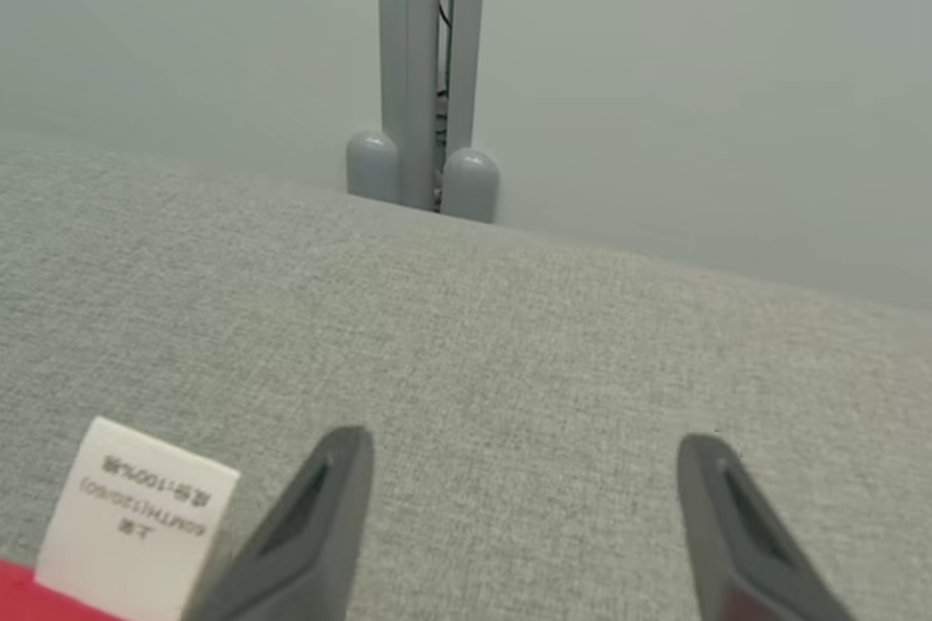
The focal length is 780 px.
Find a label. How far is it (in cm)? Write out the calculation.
Position in the image: (138, 523)
Endpoints: (101, 608), (167, 443)
Span in the image = sqrt((167 - 101)**2 + (608 - 443)**2) = 178 px
Real span ~ 3.1 cm
Depth = focal length * real span / span in the image = 780 * 3.1 / 178 = 13.6 cm
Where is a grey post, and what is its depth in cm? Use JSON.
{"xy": [418, 24], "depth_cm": 49.9}
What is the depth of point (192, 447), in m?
0.172
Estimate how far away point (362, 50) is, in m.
0.513
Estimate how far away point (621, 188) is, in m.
0.549
